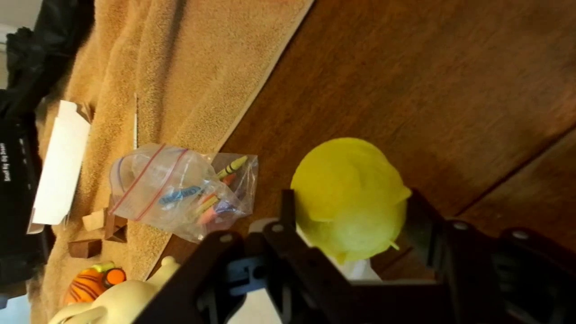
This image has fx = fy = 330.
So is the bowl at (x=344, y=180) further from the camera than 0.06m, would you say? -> yep
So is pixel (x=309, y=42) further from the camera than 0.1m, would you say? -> yep
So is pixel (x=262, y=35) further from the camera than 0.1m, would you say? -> yep
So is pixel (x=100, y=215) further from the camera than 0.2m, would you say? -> yep
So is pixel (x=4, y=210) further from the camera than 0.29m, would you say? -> yep
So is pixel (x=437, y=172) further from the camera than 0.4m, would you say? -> nope
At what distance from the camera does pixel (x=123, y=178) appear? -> I'd estimate 0.277m.
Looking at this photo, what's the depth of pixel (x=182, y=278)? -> Approximately 0.095m.
